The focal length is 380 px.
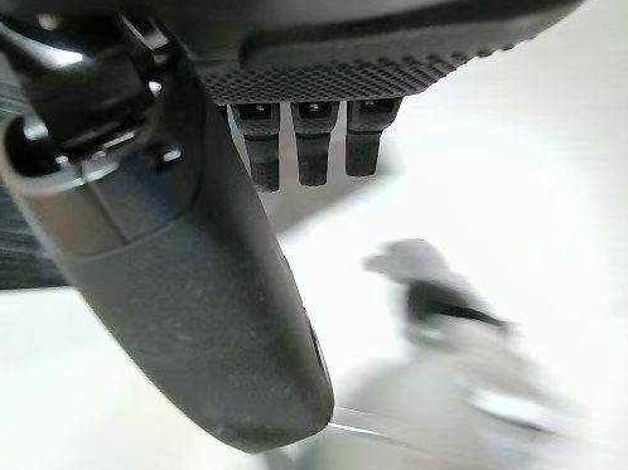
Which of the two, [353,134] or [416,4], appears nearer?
[416,4]

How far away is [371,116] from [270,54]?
0.270 ft

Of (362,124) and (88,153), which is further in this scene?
(362,124)

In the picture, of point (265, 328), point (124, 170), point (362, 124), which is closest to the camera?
point (124, 170)

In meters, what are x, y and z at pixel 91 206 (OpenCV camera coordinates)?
(-0.030, -0.004, 0.050)

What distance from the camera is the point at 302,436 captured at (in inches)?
4.07

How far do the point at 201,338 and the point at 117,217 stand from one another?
0.090ft

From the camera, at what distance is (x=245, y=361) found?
75mm

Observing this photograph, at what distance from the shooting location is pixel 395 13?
57mm

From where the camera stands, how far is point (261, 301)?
0.071 metres

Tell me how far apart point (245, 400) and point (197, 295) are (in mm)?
34

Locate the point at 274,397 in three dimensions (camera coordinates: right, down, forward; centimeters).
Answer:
(-0.9, 3.8, 8.7)

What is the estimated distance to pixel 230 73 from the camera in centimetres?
7.5

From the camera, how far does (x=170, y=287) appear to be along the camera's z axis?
60mm

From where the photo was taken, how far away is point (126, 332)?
65mm

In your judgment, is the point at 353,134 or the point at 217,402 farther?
the point at 353,134

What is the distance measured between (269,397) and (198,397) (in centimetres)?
1.7

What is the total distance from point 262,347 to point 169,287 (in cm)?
2.5

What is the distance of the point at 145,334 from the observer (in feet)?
0.212

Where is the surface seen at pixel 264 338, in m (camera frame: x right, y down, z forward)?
(-0.010, 0.021, 0.075)

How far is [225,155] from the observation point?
65 mm

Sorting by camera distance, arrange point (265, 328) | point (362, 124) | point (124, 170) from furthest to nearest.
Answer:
1. point (362, 124)
2. point (265, 328)
3. point (124, 170)
